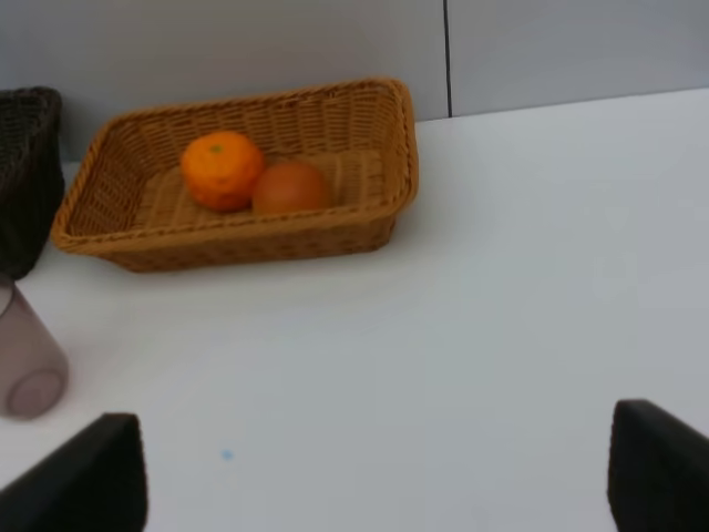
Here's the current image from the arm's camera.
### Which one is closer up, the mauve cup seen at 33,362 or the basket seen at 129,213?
The mauve cup

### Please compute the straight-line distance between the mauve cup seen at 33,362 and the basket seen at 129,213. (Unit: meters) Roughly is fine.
About 0.20 meters

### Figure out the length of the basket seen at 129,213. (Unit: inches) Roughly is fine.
About 11 inches

